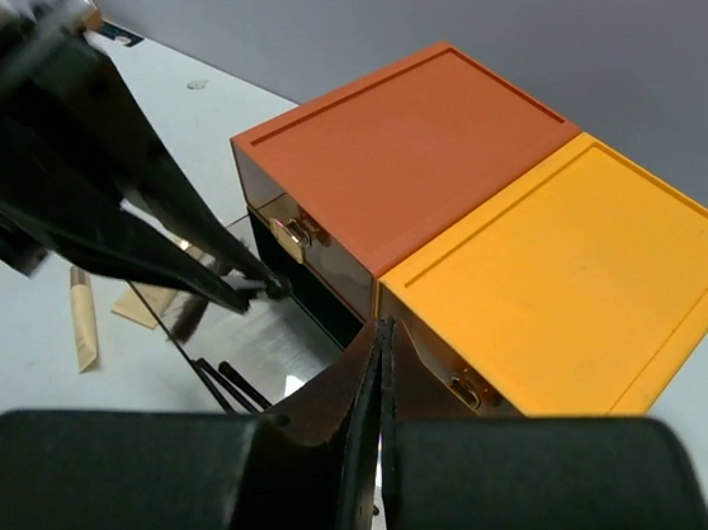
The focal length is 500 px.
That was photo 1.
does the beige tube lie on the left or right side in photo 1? Left
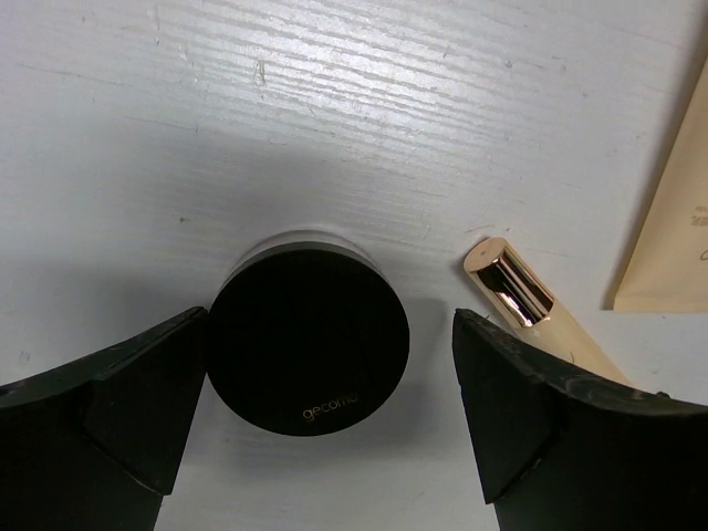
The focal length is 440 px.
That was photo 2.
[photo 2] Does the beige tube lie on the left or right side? Right
